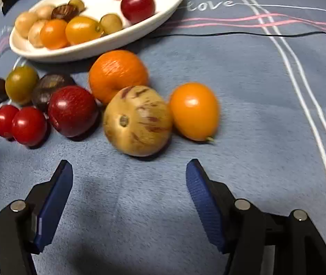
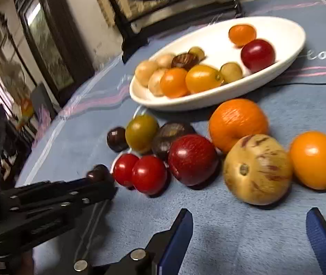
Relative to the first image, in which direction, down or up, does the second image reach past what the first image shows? up
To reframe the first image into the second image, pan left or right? left
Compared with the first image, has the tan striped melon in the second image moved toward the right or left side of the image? right
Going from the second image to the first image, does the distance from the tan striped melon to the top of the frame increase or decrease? decrease
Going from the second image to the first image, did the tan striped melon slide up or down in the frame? up
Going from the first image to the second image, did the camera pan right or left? left
